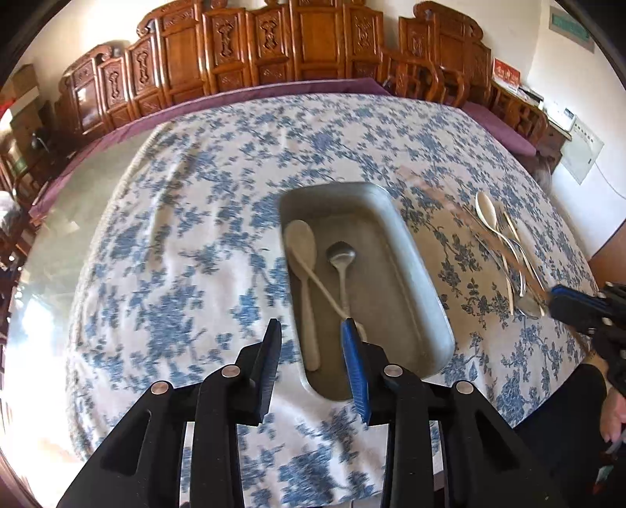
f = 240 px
Query: Not the pixel distance, the real one: how far is the grey tray at pixel 415,250 from the counter at pixel 196,219?
Result: About 0.276 m
Query: Not the pixel distance, the real one: how far is point 315,278 from point 255,354?
Result: About 0.152 m
Query: Not the pixel distance, the real one: how far is point 448,244 from point 425,230?
Result: About 0.036 m
Query: Not the pixel distance, the real one: how far is point 459,149 from point 216,69?
Result: About 1.175 m
Query: What depth does the camera see the grey tray at pixel 415,250 at?
Result: About 0.209 m
